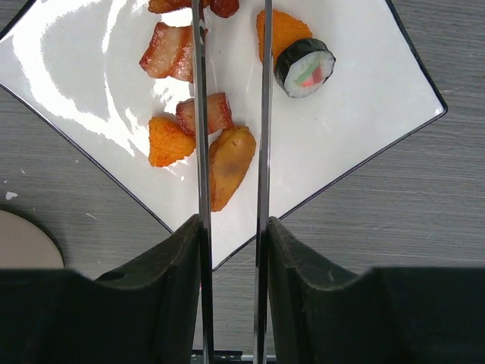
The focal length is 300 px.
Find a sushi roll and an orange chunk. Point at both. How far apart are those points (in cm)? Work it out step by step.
Sushi roll: at (305, 64), depth ~ 17.2 cm
Orange chunk: at (170, 145), depth ~ 20.1 cm
Offset in the image plane ~ 9.5 cm
Depth offset = 20.1 - 17.2 = 2.9 cm
Distance = sqrt(offset in the image plane**2 + depth offset**2) = sqrt(9.5**2 + 2.9**2) = 9.9 cm
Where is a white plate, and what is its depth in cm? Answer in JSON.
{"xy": [71, 53], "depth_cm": 18.2}
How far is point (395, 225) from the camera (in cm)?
26.9
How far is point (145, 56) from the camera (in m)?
0.182
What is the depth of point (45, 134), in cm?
22.0
